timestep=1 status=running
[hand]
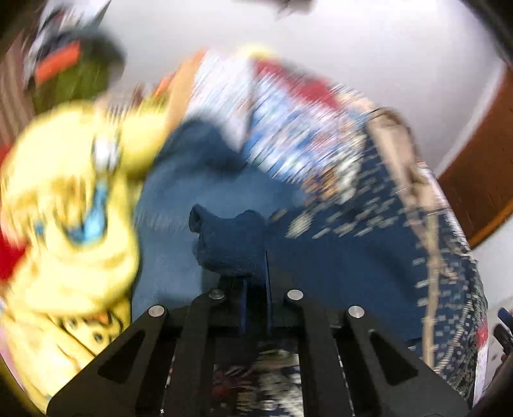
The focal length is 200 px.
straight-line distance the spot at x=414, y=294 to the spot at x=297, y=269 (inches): 5.9
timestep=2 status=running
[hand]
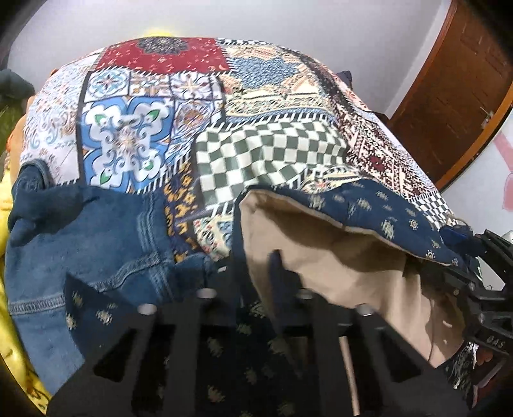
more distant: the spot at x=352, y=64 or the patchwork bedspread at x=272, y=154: spot at x=352, y=64
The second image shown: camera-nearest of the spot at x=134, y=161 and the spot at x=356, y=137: spot at x=134, y=161
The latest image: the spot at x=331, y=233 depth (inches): 4.9
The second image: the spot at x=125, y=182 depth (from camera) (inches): 7.7
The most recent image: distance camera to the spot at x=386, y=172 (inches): 11.6
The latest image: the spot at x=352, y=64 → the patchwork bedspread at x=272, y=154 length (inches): 57.4
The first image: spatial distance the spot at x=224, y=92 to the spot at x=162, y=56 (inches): 40.4
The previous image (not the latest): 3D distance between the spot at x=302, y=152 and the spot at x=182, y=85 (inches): 9.3
